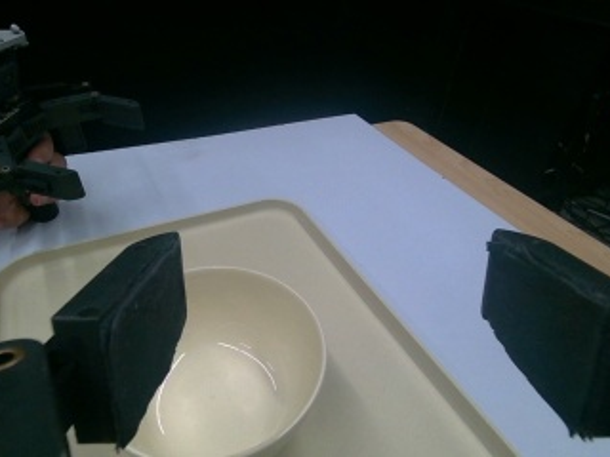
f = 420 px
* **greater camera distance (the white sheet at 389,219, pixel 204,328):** The white sheet at 389,219.
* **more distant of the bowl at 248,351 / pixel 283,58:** Pixel 283,58.
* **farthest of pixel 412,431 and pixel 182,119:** Pixel 182,119.
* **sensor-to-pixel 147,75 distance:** 74.5 cm.
